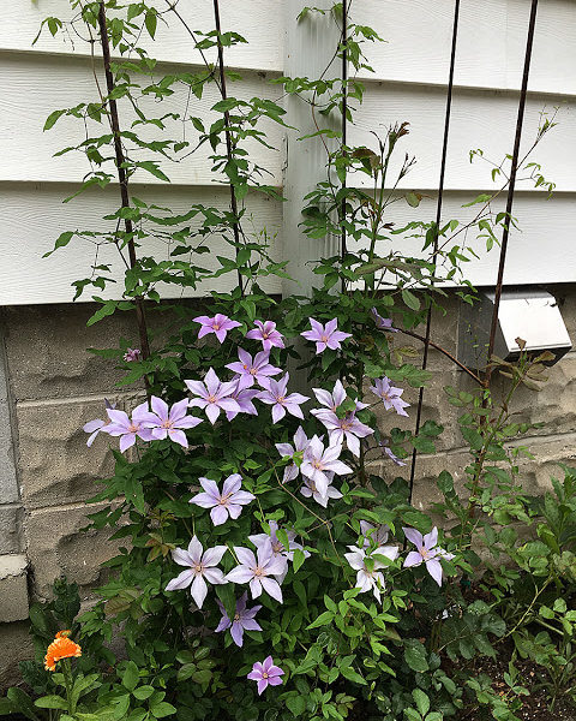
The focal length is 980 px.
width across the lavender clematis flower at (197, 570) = 0.10 m.
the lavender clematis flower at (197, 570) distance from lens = 1.64 m.
